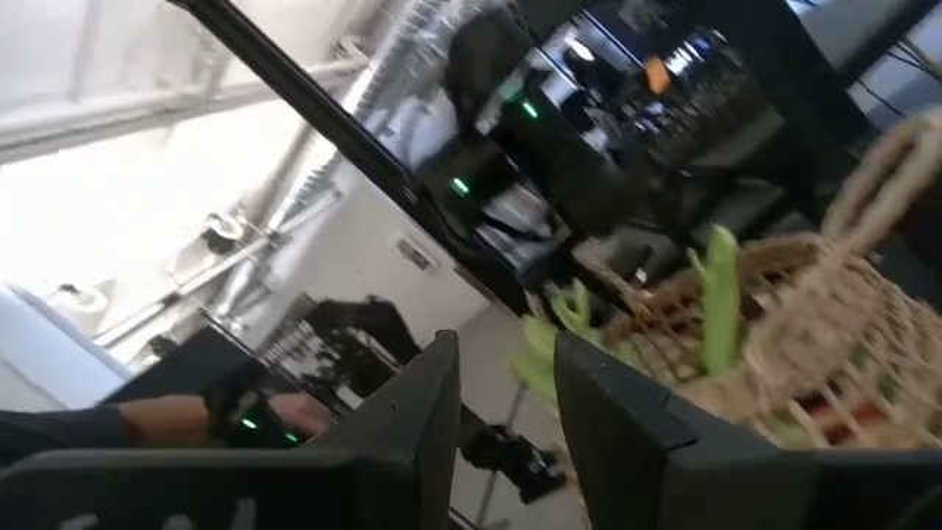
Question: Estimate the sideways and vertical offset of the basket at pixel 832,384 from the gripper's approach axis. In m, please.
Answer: 0.208 to the right; 0.109 down

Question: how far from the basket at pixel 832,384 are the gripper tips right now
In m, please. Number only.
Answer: 0.276

